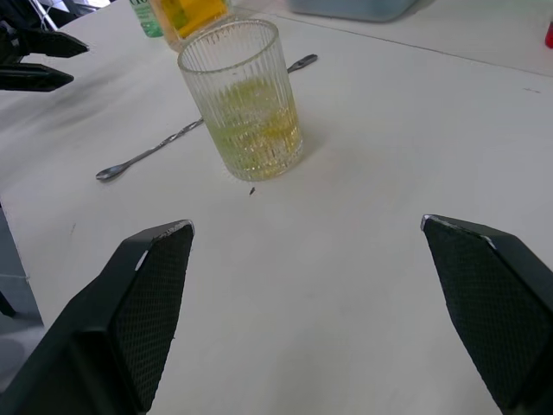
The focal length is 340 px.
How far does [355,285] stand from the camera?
186 mm

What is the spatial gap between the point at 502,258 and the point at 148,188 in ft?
0.857

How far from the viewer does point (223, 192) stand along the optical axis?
25.9cm

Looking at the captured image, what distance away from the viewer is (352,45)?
0.359 m

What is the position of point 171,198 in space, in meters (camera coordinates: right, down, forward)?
(-0.082, -0.005, 0.266)

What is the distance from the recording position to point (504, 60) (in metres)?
0.284

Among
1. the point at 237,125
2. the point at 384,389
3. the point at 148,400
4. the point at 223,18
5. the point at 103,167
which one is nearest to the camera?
the point at 148,400

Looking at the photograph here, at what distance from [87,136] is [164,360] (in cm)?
34.7

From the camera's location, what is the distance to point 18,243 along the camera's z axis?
26.8 centimetres

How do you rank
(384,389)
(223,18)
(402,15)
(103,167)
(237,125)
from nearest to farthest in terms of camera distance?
(384,389)
(237,125)
(103,167)
(402,15)
(223,18)

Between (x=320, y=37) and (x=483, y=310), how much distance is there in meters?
0.380

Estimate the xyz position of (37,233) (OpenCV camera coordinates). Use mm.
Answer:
(-194, 22, 273)

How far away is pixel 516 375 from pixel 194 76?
20.6cm

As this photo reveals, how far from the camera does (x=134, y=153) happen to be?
316 mm

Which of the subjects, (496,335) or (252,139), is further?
(252,139)

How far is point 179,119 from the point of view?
1.109ft

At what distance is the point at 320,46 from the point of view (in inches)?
14.72

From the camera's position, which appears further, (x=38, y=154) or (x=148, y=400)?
(x=38, y=154)

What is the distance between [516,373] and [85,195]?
0.312 metres

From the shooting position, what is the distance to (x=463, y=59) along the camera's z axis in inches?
11.76

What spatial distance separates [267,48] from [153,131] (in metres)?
0.178

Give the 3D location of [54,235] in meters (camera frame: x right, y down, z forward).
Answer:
(-0.177, 0.024, 0.267)
